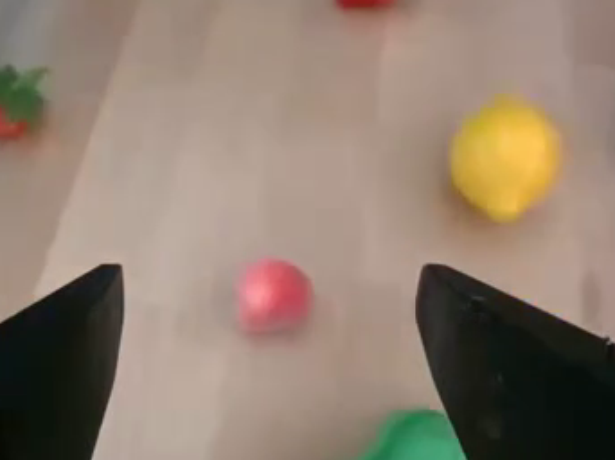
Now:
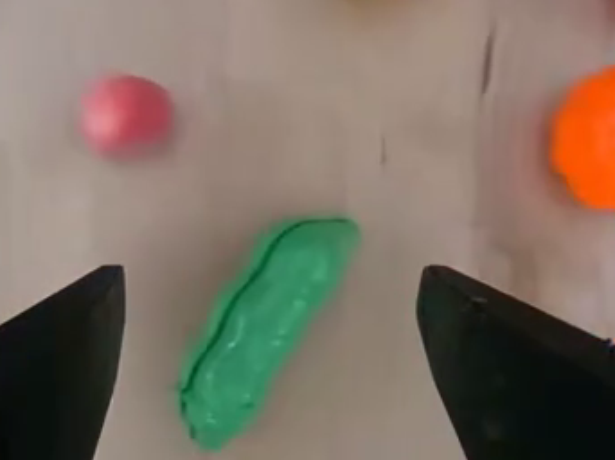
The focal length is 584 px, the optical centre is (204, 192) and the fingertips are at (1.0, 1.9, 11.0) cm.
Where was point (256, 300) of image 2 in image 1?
out of view
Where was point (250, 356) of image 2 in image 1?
out of view
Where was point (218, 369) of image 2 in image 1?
out of view
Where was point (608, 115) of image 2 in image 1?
out of view
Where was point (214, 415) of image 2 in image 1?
out of view
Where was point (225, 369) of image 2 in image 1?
out of view
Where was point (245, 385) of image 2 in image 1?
out of view
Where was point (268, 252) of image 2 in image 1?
[393, 438]
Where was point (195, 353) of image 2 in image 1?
out of view
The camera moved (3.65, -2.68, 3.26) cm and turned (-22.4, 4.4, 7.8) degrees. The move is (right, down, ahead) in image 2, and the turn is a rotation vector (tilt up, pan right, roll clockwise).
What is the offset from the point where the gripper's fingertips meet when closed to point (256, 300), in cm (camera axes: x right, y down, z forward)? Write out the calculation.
In image 1: out of view, so can't triangulate
Depth by eye ≈ 18.8 cm
Right of the camera = (x - centre x) · depth / focal length = (256 - 204) · 18.8 / 584 = 1.7 cm
Down from the camera = (y - centre y) · depth / focal length = (300 - 192) · 18.8 / 584 = 3.5 cm
Offset = (right, down, depth) - fingertips = (1.7, 3.5, 18.8) - (1.0, 1.9, 11.0) = (0.7, 1.6, 7.8) cm
Between the fingers? no
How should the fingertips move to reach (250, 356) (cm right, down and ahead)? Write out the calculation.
In image 1: out of view, so can't triangulate
Depth by eye ≈ 18.4 cm
Right of the camera = (x - centre x) · depth / focal length = (250 - 204) · 18.4 / 584 = 1.4 cm
Down from the camera = (y - centre y) · depth / focal length = (356 - 192) · 18.4 / 584 = 5.2 cm
Offset = (right, down, depth) - fingertips = (1.4, 5.2, 18.4) - (1.0, 1.9, 11.0) = (0.4, 3.3, 7.4) cm
Between the fingers? no
